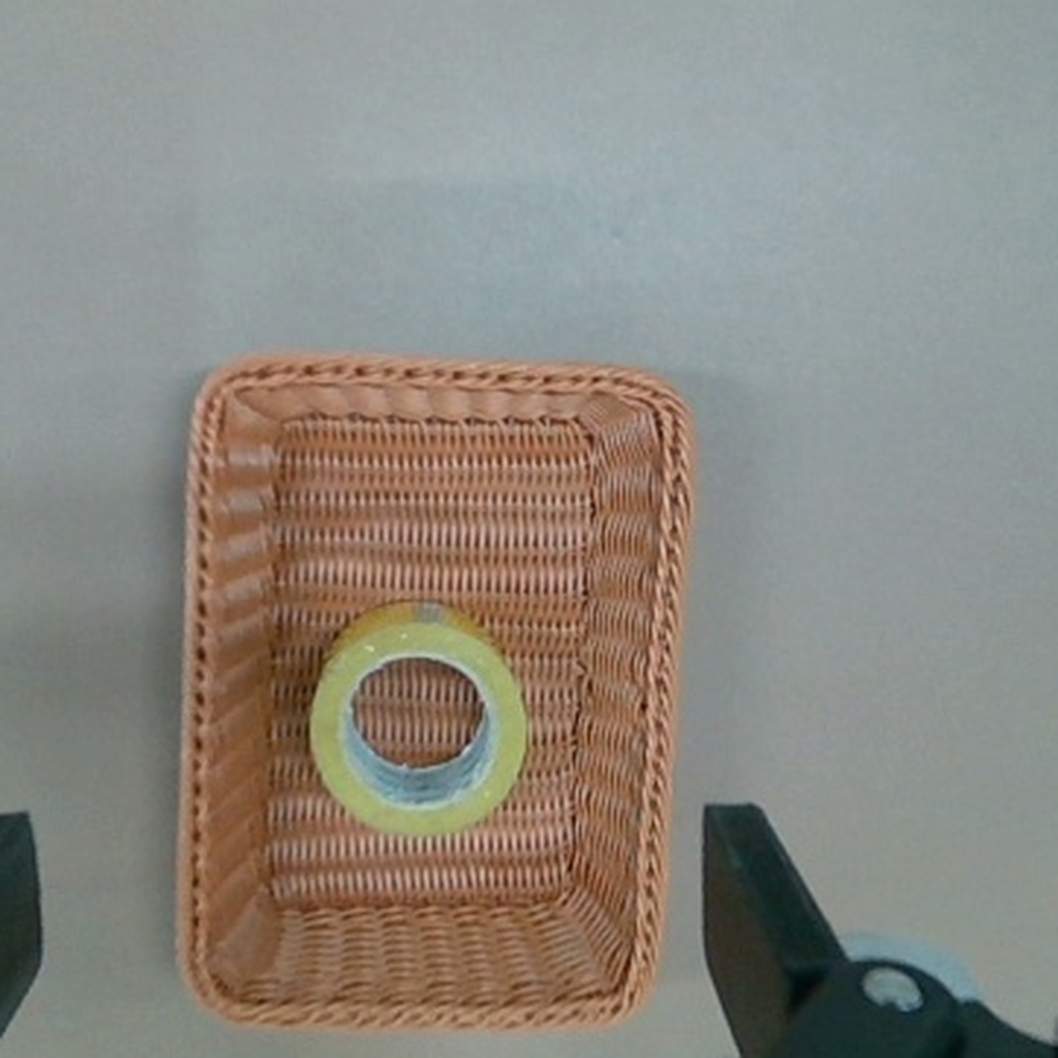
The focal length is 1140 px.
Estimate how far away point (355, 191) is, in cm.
58.7
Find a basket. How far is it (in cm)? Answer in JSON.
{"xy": [512, 492], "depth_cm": 60.3}
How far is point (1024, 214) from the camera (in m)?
0.602
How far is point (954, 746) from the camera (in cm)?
62.7
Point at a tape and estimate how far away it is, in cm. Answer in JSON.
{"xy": [442, 799], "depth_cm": 58.5}
